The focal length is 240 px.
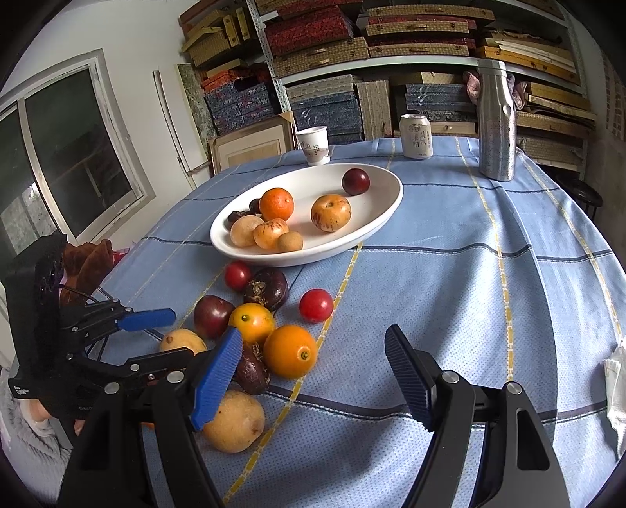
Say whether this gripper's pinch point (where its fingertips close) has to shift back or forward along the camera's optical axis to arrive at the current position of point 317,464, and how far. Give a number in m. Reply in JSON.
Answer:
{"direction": "back", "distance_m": 0.022}

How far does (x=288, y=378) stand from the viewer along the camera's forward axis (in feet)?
0.472

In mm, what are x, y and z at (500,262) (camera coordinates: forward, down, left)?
(181, -4, -178)

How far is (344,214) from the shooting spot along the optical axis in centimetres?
25.2

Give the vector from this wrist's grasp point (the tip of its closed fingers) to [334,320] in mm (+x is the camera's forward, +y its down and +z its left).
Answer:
(63, 7, -15)

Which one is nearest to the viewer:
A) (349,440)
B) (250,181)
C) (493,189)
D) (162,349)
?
(349,440)

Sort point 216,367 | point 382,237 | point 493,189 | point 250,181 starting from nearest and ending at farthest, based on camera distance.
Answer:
point 216,367
point 382,237
point 493,189
point 250,181

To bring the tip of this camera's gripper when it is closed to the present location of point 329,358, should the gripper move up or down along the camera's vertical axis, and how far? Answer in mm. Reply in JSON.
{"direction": "down", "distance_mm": 30}

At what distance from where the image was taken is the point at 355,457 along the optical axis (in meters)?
0.104

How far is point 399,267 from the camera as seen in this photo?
0.218m

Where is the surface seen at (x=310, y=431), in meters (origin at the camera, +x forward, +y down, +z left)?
(0.126, 0.104, 0.003)

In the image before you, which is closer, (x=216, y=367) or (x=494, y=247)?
(x=216, y=367)

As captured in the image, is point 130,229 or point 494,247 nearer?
point 494,247

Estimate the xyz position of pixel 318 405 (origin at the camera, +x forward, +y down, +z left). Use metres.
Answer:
(0.140, 0.091, -0.002)

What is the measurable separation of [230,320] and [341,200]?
0.168 meters

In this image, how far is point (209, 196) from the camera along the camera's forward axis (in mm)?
549

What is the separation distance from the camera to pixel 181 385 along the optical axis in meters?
0.067

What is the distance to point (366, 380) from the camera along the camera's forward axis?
0.146m

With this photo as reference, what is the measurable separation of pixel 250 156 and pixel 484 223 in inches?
56.65

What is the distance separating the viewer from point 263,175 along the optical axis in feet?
1.861

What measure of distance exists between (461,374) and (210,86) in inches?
76.92

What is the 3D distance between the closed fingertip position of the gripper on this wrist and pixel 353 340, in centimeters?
5.6

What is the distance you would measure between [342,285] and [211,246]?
0.226 metres

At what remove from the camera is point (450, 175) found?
34.4 cm

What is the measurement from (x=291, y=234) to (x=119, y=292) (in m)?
0.342

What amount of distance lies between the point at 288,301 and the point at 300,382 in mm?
81
